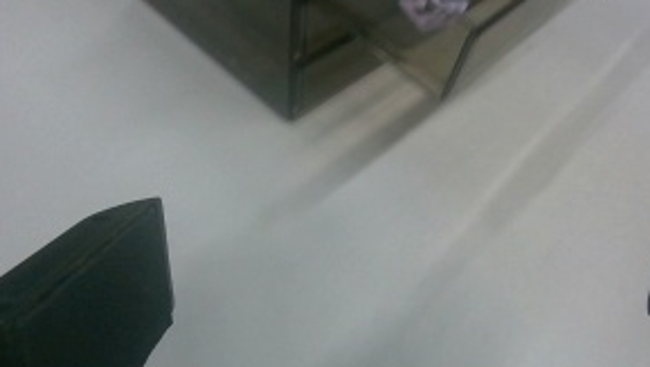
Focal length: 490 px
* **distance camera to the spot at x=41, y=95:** 247 millimetres
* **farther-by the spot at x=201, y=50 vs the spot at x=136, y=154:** 44 millimetres
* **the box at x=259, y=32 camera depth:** 224 millimetres
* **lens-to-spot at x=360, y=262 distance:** 208 millimetres
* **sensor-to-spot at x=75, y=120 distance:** 241 millimetres
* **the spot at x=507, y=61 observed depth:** 296 millimetres
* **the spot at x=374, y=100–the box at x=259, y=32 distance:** 73 millimetres
